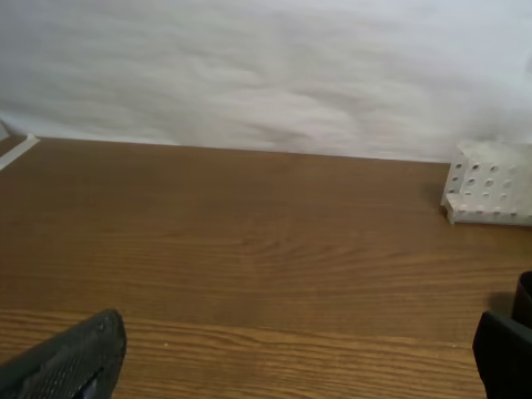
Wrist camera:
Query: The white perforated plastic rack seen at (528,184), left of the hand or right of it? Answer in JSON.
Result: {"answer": "right"}
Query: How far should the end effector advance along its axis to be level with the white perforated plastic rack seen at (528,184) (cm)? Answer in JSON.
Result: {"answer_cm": 34.6}
